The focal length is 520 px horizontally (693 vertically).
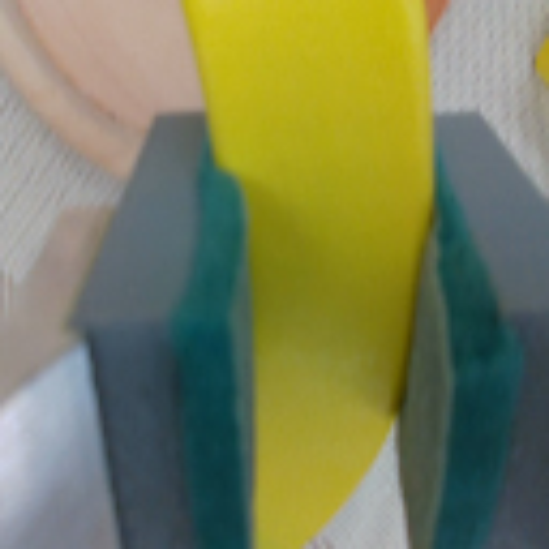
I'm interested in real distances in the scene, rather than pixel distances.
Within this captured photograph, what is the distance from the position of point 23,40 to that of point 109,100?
2.4 centimetres

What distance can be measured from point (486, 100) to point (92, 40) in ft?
0.38

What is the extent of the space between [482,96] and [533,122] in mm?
19

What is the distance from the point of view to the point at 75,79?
0.15m

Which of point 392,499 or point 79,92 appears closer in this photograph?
point 79,92

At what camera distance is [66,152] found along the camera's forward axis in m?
0.16

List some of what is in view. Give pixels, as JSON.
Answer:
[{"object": "curved yellow banana", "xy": [323, 238]}]

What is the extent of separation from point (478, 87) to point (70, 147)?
0.405 ft

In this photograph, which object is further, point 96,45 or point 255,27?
point 96,45

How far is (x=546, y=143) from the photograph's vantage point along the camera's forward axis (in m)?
0.17

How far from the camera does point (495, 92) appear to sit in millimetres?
162

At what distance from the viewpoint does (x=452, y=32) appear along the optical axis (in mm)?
156

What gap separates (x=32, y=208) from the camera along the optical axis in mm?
160

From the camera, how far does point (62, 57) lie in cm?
14.7

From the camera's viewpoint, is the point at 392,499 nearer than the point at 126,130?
No

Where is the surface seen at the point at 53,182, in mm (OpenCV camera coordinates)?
(-66, -22, 158)

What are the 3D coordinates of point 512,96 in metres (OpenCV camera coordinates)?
(0.073, -0.042, 0.162)

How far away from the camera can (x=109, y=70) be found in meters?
0.15
